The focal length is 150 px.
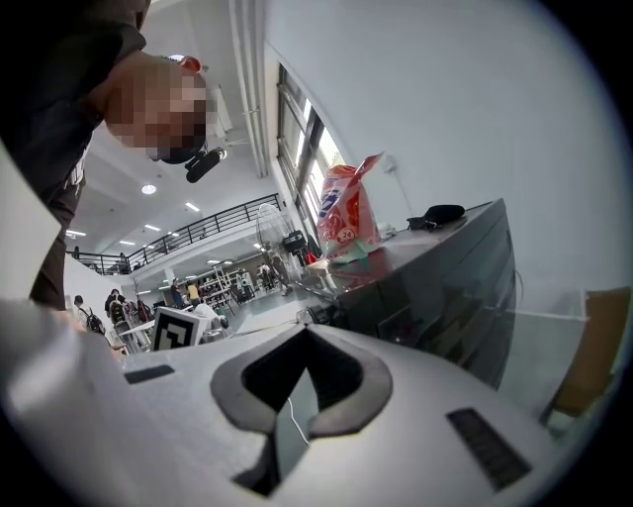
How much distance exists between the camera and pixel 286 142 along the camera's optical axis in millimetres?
3632

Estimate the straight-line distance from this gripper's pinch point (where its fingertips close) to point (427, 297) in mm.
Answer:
111

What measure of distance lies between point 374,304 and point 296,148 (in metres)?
3.999

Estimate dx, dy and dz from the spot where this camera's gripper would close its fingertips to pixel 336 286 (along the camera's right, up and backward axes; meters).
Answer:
(0.032, 0.021, -0.028)

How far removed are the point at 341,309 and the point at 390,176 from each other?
3.391 ft

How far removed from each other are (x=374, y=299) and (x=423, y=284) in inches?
2.03

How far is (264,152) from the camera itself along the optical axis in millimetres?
4562

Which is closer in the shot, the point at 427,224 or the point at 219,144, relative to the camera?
the point at 427,224

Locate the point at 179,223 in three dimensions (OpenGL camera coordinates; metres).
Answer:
(-5.109, 1.145, -4.725)

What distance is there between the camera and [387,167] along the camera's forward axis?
0.820m

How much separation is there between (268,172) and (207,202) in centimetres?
269.4

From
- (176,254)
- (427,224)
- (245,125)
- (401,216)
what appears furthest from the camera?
(176,254)

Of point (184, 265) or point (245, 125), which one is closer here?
point (245, 125)

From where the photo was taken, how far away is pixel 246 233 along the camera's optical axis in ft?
17.579

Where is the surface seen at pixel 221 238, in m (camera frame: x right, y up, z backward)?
(-3.310, 0.534, -5.104)

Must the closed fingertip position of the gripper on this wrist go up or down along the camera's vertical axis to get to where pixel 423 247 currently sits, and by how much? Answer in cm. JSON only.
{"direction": "up", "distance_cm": 5.9}

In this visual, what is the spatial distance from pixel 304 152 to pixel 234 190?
3977 millimetres

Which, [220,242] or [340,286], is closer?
[340,286]

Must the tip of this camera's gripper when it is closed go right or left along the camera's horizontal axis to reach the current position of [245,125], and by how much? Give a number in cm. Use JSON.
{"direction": "left", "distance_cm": 200.8}

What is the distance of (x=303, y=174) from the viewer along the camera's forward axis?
3131 mm

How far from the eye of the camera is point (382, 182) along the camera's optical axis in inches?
36.12

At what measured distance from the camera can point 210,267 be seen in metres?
5.474

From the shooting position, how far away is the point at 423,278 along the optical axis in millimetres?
108

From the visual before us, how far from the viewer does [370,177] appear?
100.9 centimetres

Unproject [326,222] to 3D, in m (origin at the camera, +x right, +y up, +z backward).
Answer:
(0.034, 0.061, -0.296)

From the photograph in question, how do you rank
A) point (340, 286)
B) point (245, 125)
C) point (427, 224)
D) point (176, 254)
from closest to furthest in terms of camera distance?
point (340, 286) → point (427, 224) → point (245, 125) → point (176, 254)

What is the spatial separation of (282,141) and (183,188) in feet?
12.980
